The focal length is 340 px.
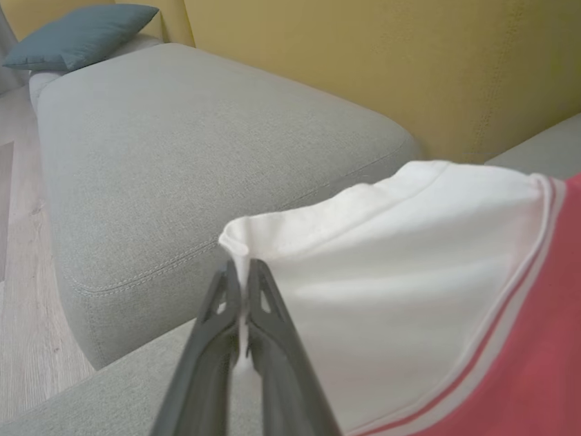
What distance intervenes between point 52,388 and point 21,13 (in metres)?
2.283

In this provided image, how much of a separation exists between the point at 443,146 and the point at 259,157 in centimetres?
29.8

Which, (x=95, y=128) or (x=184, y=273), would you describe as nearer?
(x=184, y=273)

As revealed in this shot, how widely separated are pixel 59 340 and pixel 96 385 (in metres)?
0.578

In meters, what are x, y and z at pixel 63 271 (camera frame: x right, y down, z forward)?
(-0.280, 0.066, 0.378)

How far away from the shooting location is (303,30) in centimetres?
71.3

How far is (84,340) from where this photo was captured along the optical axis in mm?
363

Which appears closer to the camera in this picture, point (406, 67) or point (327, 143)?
point (327, 143)

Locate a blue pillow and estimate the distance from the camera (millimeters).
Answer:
(81, 36), 1126 millimeters

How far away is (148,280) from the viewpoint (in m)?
0.356

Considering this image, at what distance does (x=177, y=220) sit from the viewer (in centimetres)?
39.6

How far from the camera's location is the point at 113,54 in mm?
1214

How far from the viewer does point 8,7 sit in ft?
5.811

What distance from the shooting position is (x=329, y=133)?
513 mm

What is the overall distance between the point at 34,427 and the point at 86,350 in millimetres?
170

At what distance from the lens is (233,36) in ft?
3.157

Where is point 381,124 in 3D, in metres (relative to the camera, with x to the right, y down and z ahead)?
(0.136, -0.142, 0.550)

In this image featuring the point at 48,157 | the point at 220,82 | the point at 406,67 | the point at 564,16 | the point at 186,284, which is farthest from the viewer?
the point at 220,82
